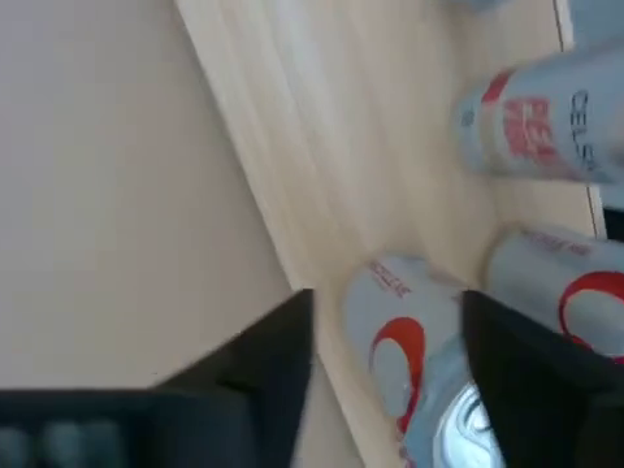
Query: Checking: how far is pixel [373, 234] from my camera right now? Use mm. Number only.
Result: 234
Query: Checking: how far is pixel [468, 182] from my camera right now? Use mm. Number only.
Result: 236
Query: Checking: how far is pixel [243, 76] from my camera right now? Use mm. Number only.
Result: 216
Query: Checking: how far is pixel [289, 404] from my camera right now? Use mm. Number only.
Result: 81
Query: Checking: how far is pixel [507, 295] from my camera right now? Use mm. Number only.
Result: 228
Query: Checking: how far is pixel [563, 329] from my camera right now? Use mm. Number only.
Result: 181
